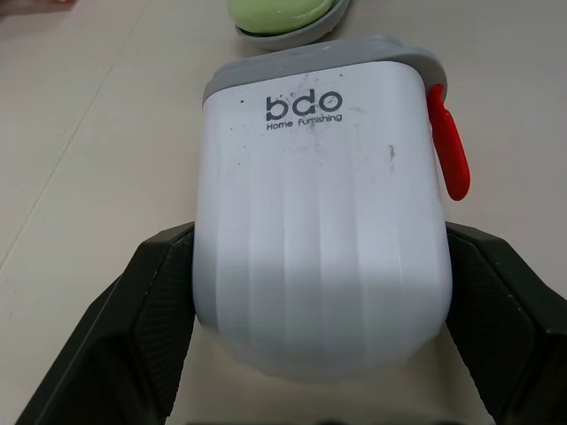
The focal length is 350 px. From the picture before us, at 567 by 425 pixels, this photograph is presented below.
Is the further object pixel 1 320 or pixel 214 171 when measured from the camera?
pixel 1 320

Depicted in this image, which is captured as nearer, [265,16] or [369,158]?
[369,158]

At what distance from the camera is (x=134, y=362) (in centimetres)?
6.0

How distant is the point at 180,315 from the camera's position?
0.077 meters

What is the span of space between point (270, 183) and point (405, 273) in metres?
0.035

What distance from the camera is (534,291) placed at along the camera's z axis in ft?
0.201

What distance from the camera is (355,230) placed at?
0.236 feet

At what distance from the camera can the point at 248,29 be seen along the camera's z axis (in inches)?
5.91

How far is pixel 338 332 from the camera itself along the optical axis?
6.8 centimetres

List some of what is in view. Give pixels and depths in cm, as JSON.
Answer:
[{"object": "white case lid", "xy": [322, 222], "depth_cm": 7.4}]

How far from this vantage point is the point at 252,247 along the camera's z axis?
0.245 feet

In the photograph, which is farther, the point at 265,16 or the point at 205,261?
the point at 265,16

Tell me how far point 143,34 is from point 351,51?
0.149m

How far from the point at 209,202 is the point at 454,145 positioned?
0.067m

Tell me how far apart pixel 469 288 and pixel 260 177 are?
0.052 meters

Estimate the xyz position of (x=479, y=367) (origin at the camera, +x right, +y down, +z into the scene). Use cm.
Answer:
(4.0, 3.1, 7.0)

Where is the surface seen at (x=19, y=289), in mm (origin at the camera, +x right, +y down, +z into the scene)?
(-102, 30, 133)

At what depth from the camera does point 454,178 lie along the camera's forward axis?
9.6 centimetres
